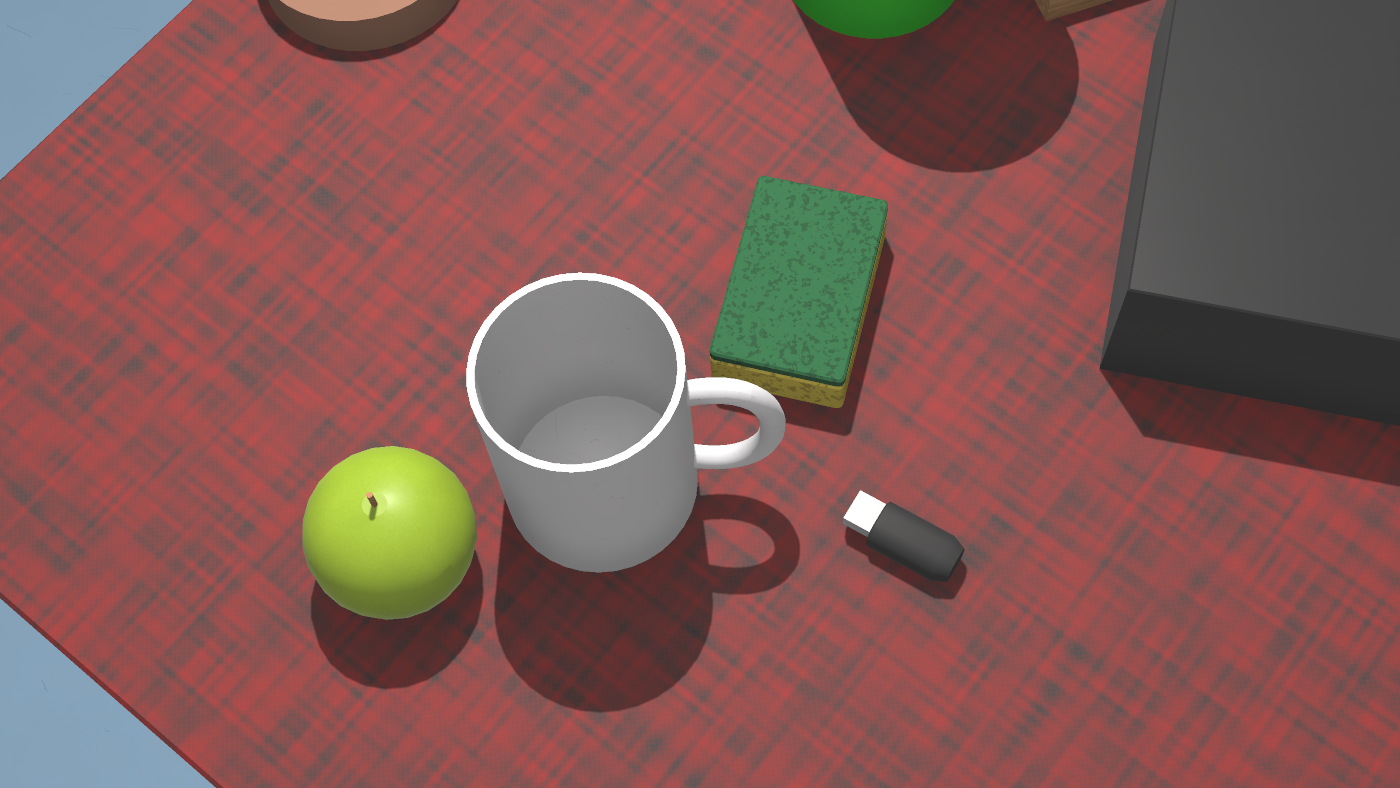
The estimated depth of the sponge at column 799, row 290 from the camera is eighty-one centimetres.
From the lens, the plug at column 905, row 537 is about seventy-seven centimetres away.
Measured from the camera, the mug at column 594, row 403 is eighty-two centimetres away.
